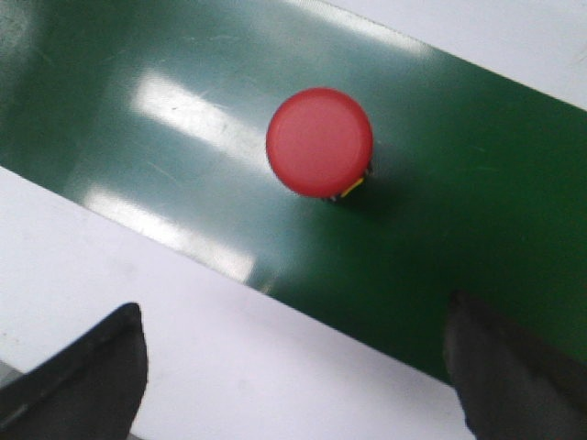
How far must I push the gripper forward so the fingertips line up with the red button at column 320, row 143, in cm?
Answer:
About 2.4 centimeters.
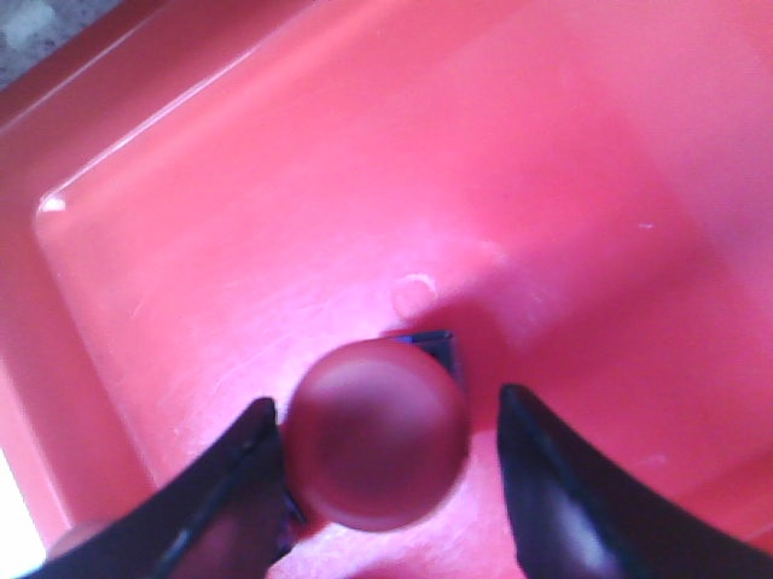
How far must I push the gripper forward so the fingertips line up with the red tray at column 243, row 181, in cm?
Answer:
About 11.2 centimeters.
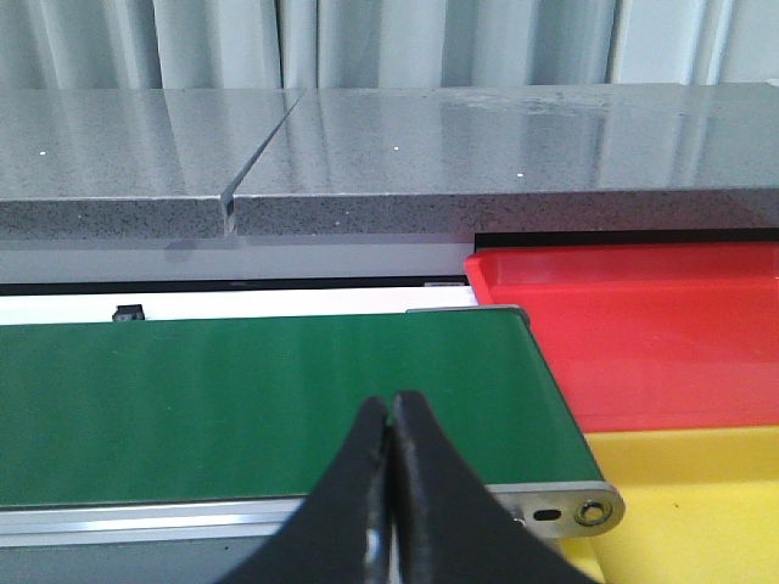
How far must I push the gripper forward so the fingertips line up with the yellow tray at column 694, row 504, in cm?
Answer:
About 16.7 centimeters.
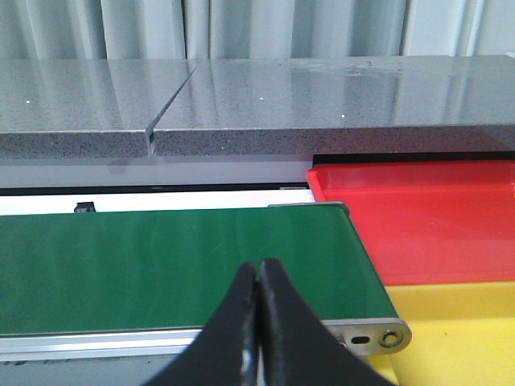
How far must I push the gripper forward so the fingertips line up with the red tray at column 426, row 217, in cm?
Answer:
About 35.2 centimeters.
